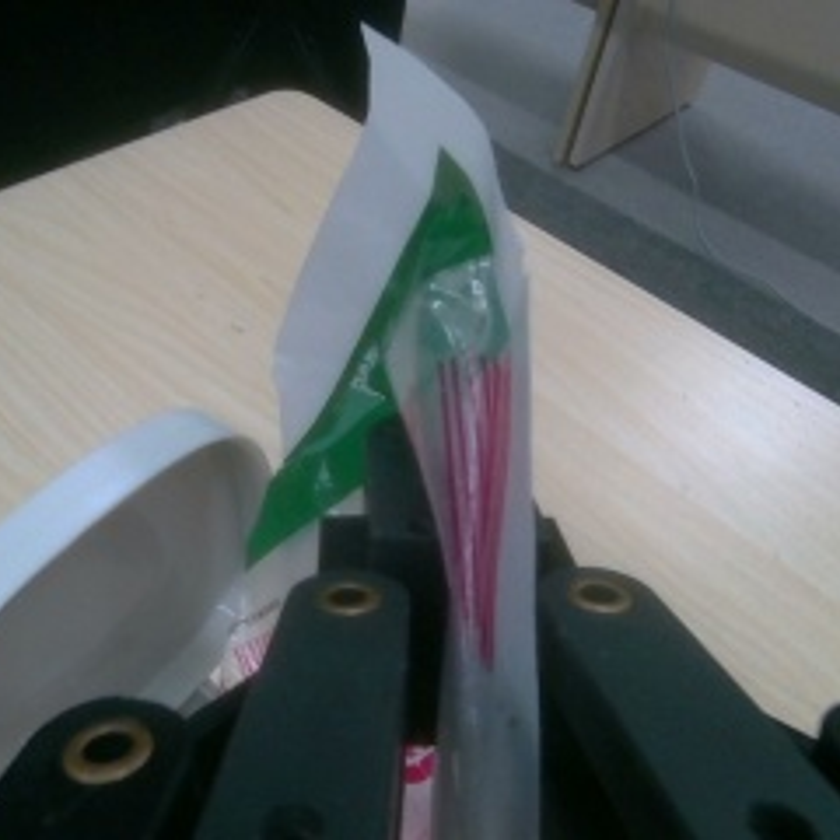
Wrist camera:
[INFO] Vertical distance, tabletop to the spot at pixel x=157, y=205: 0.0 cm.
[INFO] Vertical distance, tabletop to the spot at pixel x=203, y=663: 11.0 cm.
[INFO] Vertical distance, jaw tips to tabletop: 19.1 cm.
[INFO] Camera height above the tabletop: 28.0 cm.
